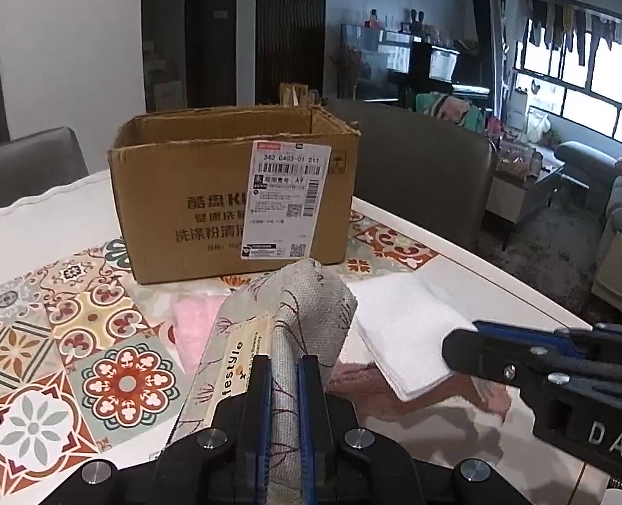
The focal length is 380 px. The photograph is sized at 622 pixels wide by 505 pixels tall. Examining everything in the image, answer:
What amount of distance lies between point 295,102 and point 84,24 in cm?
163.2

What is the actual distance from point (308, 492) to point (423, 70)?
13.383 ft

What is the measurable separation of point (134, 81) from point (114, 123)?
0.194 m

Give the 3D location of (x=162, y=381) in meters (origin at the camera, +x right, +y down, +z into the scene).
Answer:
(-0.117, 0.101, 0.268)

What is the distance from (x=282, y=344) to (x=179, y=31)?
3876mm

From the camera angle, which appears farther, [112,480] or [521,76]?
[521,76]

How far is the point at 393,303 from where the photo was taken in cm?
18.2

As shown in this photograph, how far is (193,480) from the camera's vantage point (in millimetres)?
61

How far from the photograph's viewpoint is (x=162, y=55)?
336.0 cm

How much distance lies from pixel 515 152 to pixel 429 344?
2127 millimetres

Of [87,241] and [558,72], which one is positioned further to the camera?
[558,72]

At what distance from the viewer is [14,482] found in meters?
0.163

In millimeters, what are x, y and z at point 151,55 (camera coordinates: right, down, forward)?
(-1626, -2099, 3292)

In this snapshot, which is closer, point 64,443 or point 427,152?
point 64,443

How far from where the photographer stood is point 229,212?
1.145ft

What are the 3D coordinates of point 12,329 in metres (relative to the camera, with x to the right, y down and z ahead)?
(-0.303, 0.075, 0.288)

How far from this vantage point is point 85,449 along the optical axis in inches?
8.05

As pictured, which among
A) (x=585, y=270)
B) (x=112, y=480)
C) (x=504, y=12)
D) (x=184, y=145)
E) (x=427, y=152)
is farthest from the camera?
(x=504, y=12)

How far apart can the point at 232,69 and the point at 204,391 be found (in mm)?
3098

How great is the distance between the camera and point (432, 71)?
11.754 feet

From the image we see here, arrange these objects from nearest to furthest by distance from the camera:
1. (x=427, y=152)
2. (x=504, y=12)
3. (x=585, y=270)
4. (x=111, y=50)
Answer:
(x=427, y=152)
(x=111, y=50)
(x=585, y=270)
(x=504, y=12)

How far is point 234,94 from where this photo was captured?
285.0 cm

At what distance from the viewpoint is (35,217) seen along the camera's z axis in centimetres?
49.4
